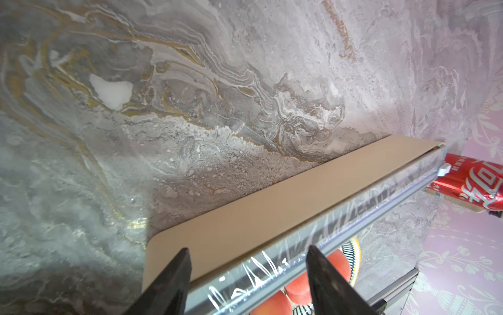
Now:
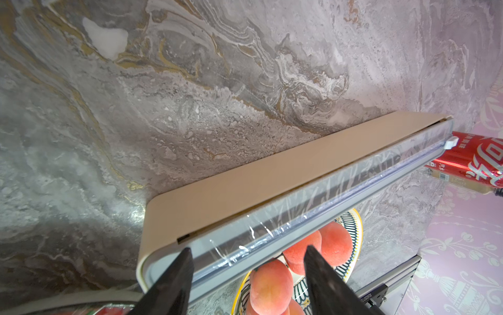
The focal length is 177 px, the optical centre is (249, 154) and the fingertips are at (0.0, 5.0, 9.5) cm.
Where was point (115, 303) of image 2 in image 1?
out of view
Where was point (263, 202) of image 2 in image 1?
[263, 244]
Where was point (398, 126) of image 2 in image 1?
[393, 153]
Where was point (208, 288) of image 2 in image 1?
out of view
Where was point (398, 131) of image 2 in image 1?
[393, 158]
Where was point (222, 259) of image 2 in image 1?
[222, 306]
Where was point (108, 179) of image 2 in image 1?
[110, 221]
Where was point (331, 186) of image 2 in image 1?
[329, 222]
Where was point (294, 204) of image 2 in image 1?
[293, 244]
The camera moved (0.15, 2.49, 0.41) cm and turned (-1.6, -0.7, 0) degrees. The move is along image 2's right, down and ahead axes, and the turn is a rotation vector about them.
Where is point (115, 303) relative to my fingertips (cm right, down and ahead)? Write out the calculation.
Same point in image 1: out of view, so can't triangulate
Depth ≈ 11.3 cm
Right of the camera ≈ -8.6 cm
Down from the camera ≈ 8.9 cm
From the fingertips = (right, down, depth) - fingertips = (-8.6, 8.9, 11.3) - (0.0, 5.0, 9.5) = (-8.6, 3.9, 1.8) cm
If I closed now, would that point be between the fingertips? no
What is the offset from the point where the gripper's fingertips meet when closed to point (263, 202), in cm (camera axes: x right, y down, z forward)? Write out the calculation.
Same point in image 1: (263, 244)
Lens distortion: small, but non-square pixels can throw off triangulation
Depth ≈ 12.0 cm
Right of the camera ≈ 0.9 cm
Down from the camera ≈ 3.0 cm
From the fingertips = (right, down, depth) - fingertips = (0.9, 3.0, 12.0) - (0.0, 5.0, 9.5) = (0.9, -2.0, 2.5) cm
If I closed now, would that point be between the fingertips? no
